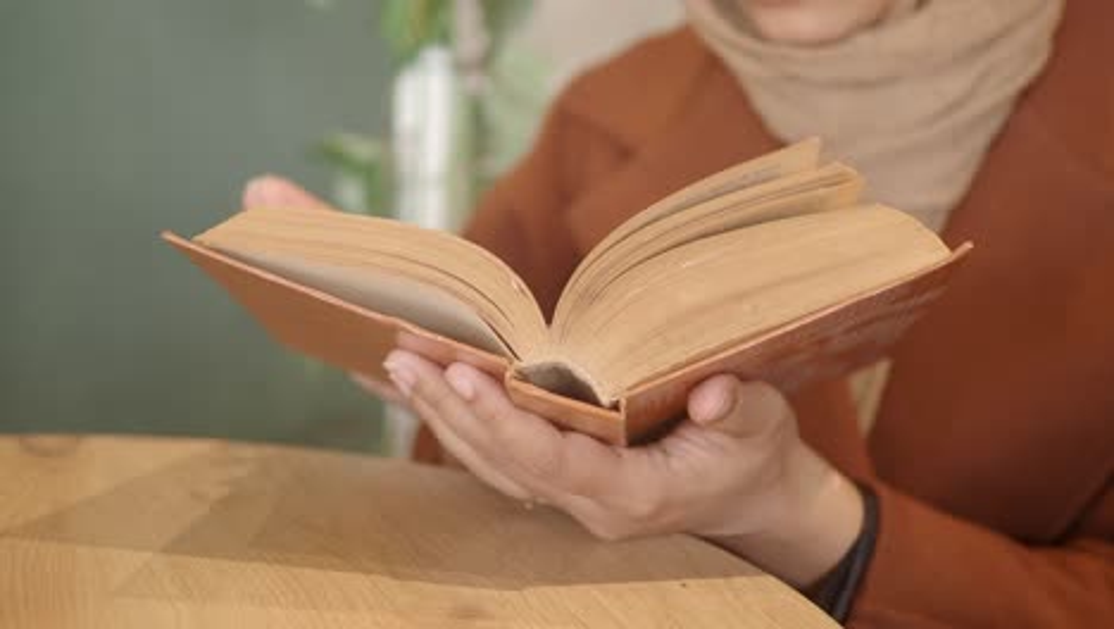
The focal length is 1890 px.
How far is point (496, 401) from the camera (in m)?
0.63
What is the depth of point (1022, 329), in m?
0.83
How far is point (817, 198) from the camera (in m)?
0.63
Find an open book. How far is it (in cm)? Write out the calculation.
Location: (615, 306)
Opposite edges: (172, 241), (943, 284)
Span in the image = √((943 − 172)² + (284 − 241)²) = 772 px
Actual span ≈ 25.5 cm
Distance = focal length × actual span / span in the image = 1890 × 25.5 / 772 = 62.4 cm
